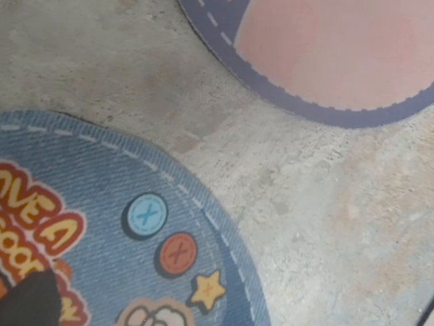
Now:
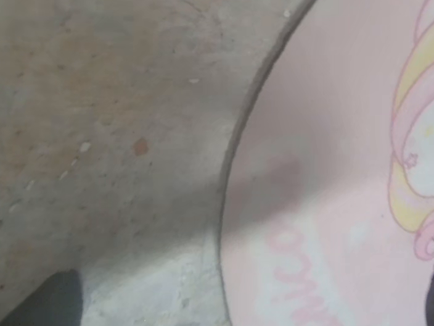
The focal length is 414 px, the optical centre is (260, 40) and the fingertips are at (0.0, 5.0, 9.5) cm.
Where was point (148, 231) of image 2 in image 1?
out of view
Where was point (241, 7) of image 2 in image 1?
[400, 307]
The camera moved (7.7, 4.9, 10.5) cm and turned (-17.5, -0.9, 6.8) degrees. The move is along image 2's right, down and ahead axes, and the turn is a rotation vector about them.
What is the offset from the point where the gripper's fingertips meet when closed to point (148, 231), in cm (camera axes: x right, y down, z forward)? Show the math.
Same point in image 1: out of view, so can't triangulate
Depth by eye ≈ 9.9 cm
Right of the camera ≈ -2.7 cm
Down from the camera ≈ 4.3 cm
From the fingertips = (right, down, depth) − fingertips = (-2.7, 4.3, 9.9) − (0.0, 5.0, 9.5) = (-2.7, -0.7, 0.4) cm
Would the fingertips close on that exact spot? maybe
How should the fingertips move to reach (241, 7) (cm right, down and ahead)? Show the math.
Same point in image 1: (400, 307)
Lens distortion: small
Without the rotation = (400, 307) rotated by (17.5, 0.9, -6.8) degrees = (409, 139)
Disparity in x = 409 − 241 = 168 px
Pixels from centre = 409 − 260 = 149 px
Depth = (focal length × move right − pixels from centre × move ahead) / disparity = (414 × 7.7 − 149 × 10.5) / 168 = (3187.8 − 1564.5) / 168 = 1623.3 / 168 = 9.7 cm
Right of the camera = (x − centre x) × depth / focal length = (241 − 260) × 9.7 / 414 = -0.4 cm
Down from the camera = (y − centre y) × depth / focal length = (7 − 40) × 9.7 / 414 = -0.8 cm
From the fingertips = (right, down, depth) − fingertips = (-0.4, -0.8, 9.7) − (0.0, 5.0, 9.5) = (-0.4, -5.8, 0.2) cm
Would the fingertips close on that exact spot? no
